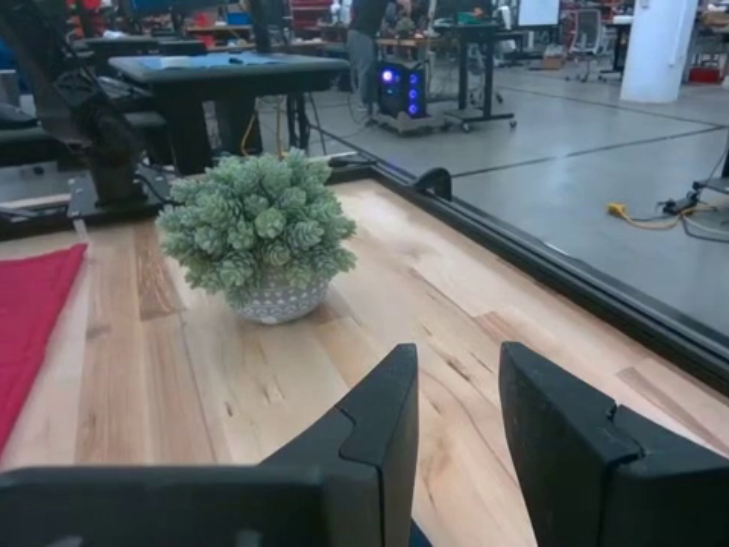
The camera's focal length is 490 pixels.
> Give me the range from the camera to the spot at (15,28).
a: 32.8 centimetres
b: 55.0 centimetres
c: 19.5 centimetres
b
> Which one is less deep in the scene, the spot at (662,60) or the spot at (685,423)?
a: the spot at (662,60)
b: the spot at (685,423)
b
> How much distance separates the camera from the spot at (337,496)?
a: 19.8 centimetres
b: 11.7 centimetres
c: 4.1 centimetres
d: 6.9 centimetres
c
> Find the depth of the spot at (477,427).
a: 52.8 centimetres
b: 88.3 centimetres
c: 31.6 centimetres
d: 147.6 centimetres
c
> Which object, the spot at (661,245) or the spot at (722,287), has more distance to the camera?
a: the spot at (722,287)
b: the spot at (661,245)
b
